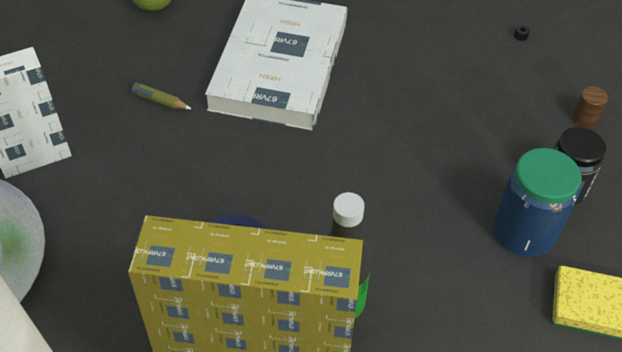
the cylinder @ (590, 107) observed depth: 1.126 m
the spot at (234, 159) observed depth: 1.114 m
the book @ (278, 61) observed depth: 1.183 m
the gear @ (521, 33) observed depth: 1.261 m
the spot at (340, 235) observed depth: 0.805 m
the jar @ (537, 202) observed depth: 0.939 m
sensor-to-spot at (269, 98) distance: 1.138 m
